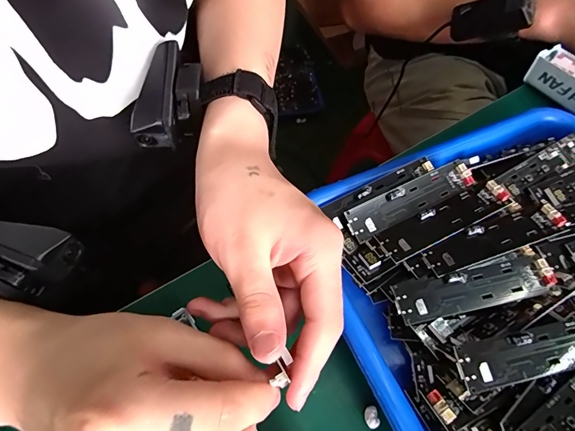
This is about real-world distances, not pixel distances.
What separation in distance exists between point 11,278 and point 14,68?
0.122 m

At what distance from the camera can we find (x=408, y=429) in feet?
0.637

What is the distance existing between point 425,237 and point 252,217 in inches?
4.84

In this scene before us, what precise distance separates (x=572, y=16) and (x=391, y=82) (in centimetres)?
29.5

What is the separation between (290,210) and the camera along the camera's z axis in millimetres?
185

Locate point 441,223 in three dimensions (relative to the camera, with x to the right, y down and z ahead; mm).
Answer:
(100, 6, 249)

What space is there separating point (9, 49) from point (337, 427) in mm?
290

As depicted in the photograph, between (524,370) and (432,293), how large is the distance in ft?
0.186

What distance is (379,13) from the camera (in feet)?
1.492

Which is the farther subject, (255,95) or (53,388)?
(255,95)

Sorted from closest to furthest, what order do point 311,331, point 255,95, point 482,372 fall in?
point 311,331
point 482,372
point 255,95

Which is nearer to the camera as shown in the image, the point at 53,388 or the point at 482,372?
the point at 53,388

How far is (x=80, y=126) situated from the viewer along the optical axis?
240 millimetres

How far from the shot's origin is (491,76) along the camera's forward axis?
0.583 metres

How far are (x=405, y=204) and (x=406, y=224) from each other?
16 mm

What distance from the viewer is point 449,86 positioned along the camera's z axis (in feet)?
1.839

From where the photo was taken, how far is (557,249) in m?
0.251

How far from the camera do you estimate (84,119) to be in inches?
9.50

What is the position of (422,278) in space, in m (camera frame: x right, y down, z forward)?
(0.083, 0.039, 0.233)

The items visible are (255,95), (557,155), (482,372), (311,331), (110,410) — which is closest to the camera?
(110,410)

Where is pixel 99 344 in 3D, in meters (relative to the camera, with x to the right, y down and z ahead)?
(-0.081, 0.055, 0.154)

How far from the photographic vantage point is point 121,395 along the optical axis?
0.416 feet
